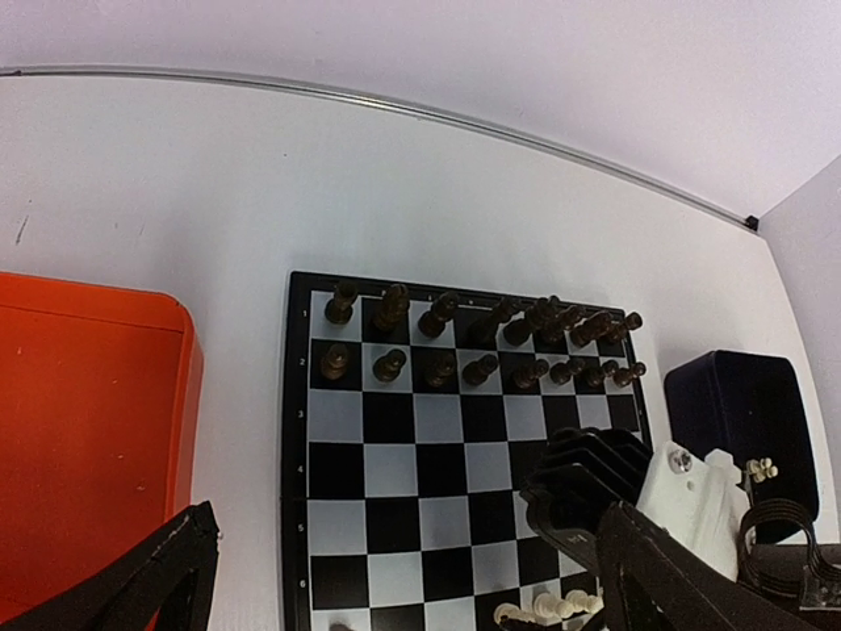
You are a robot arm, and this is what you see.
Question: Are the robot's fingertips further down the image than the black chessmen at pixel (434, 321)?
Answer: Yes.

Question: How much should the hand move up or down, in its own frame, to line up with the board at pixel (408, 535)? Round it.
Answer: The gripper should go 0.13 m down.

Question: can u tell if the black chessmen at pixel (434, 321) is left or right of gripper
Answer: It's right for the black chessmen at pixel (434, 321).

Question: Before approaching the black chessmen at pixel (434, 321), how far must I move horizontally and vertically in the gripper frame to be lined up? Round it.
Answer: You'd move 0.02 m right and 0.04 m down.

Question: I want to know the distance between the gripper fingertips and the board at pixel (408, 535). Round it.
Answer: That's about 0.16 m.

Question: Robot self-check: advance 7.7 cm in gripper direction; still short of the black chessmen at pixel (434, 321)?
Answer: yes

